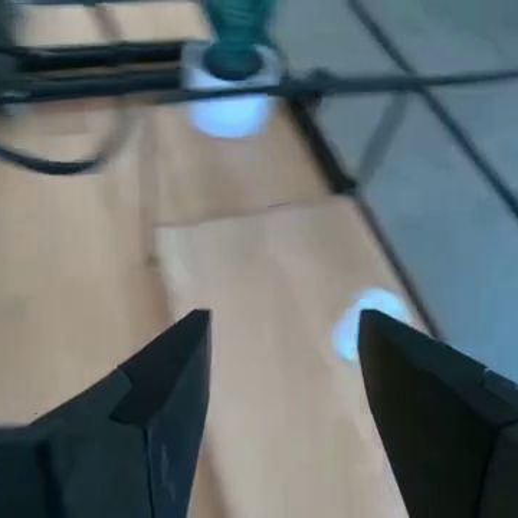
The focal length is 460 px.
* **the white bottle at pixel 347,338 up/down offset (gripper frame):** down: 12.7 centimetres
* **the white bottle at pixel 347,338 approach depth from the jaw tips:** 21.3 centimetres
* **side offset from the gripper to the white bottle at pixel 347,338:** right: 6.9 centimetres
